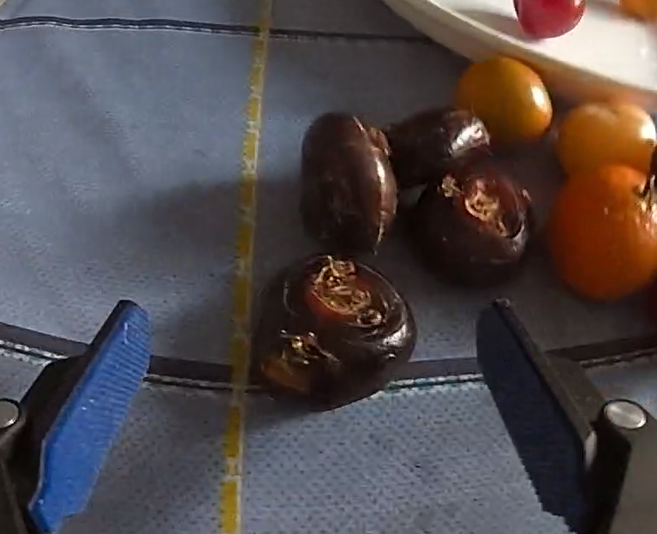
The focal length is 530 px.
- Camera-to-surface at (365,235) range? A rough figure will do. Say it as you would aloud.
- fifteen centimetres
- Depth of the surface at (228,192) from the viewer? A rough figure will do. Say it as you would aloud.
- eighteen centimetres
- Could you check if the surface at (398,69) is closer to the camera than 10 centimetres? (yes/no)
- no
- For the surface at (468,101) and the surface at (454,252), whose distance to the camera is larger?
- the surface at (468,101)
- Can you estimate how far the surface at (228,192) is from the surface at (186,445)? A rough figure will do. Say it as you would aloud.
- nine centimetres
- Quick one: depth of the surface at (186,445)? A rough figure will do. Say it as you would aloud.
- thirteen centimetres
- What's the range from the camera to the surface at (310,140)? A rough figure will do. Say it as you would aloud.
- fifteen centimetres
